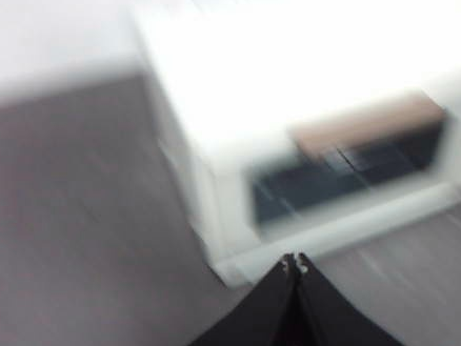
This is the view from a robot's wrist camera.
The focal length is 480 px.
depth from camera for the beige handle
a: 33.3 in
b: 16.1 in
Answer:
b
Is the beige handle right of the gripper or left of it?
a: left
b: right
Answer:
b
